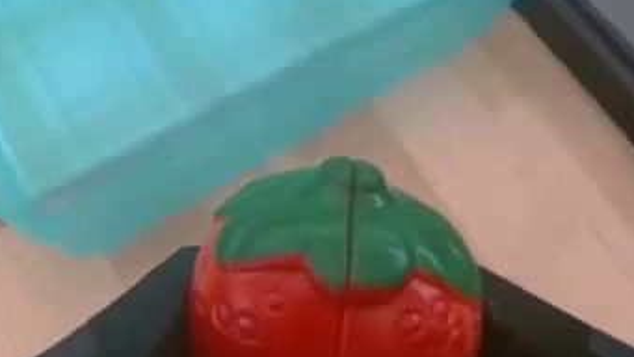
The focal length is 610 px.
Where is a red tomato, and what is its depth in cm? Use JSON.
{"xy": [335, 296], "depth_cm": 7.5}
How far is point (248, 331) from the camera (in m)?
0.077
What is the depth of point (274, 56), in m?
0.295
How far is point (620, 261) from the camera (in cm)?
26.7
